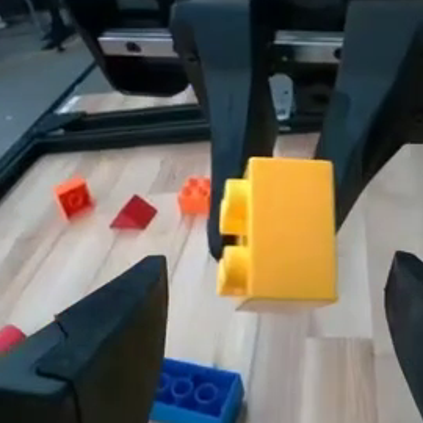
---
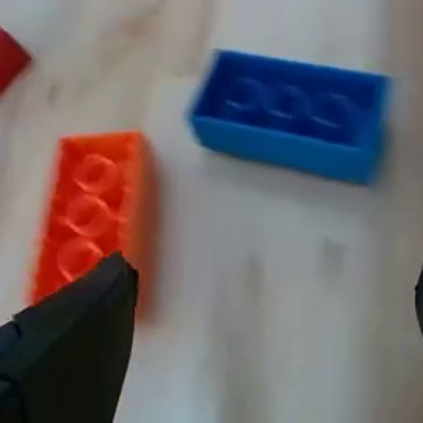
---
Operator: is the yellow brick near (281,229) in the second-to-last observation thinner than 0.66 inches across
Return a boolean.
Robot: False
